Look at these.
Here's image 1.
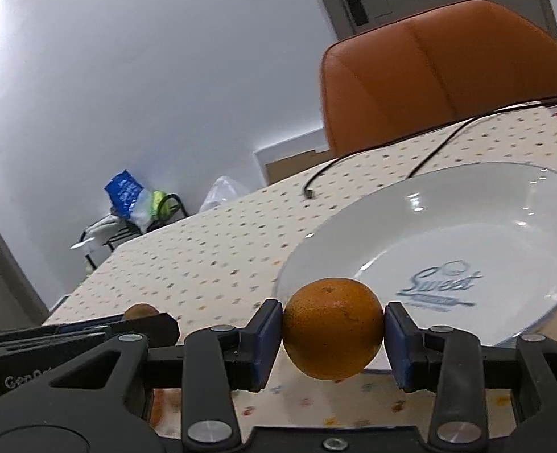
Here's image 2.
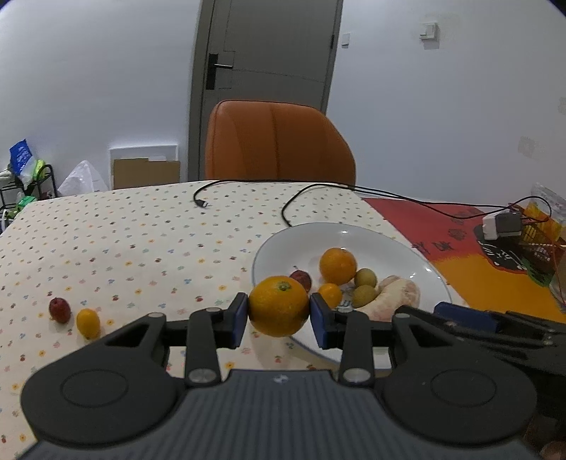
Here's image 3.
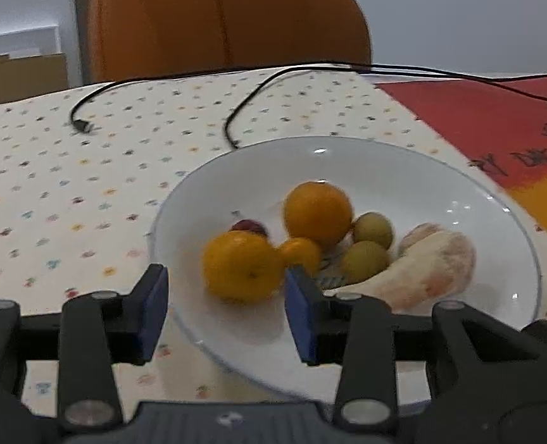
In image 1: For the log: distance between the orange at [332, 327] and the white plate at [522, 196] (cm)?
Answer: 21.1 centimeters.
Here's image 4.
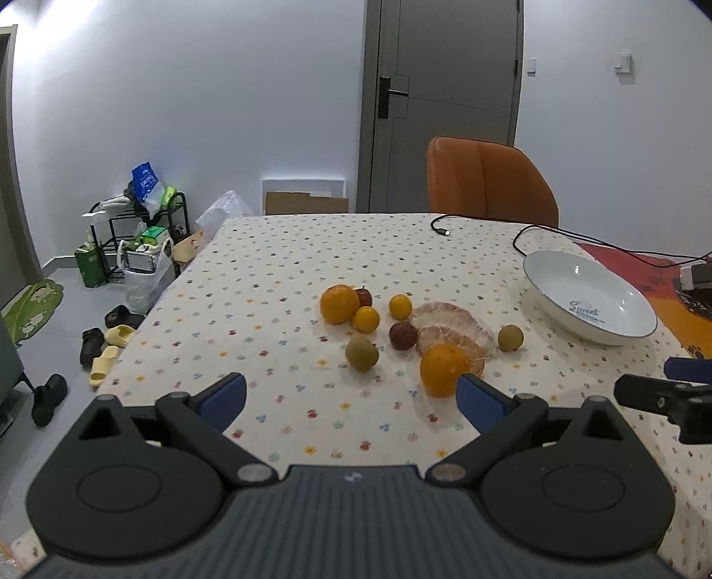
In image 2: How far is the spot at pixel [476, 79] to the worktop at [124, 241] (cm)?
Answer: 108.4 centimeters.
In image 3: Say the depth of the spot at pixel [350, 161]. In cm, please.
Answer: 31.6 centimeters.
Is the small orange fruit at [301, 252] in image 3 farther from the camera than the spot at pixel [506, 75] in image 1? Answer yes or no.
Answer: No.
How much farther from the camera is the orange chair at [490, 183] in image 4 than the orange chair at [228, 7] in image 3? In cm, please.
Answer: 13.8 centimeters.
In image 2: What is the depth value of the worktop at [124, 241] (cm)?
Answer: 30.1 centimeters.
